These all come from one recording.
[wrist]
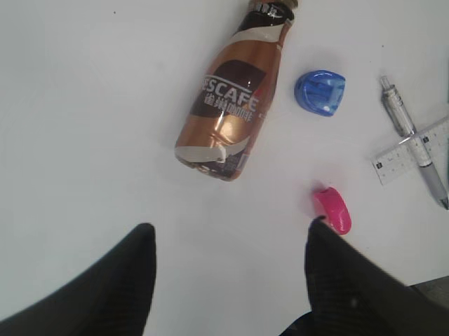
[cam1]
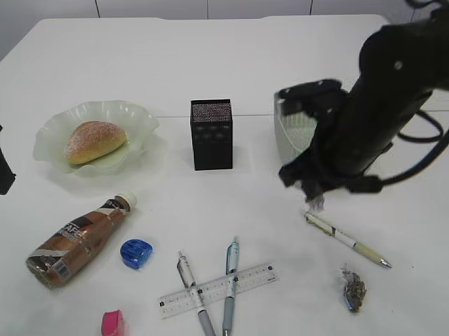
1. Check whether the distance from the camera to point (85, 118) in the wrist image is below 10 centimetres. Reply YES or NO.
NO
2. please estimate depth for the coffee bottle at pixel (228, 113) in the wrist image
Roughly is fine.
25 centimetres
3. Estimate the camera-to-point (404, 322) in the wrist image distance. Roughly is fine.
6 centimetres
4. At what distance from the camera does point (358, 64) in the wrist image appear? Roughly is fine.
31 centimetres
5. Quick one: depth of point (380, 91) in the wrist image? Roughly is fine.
32 centimetres
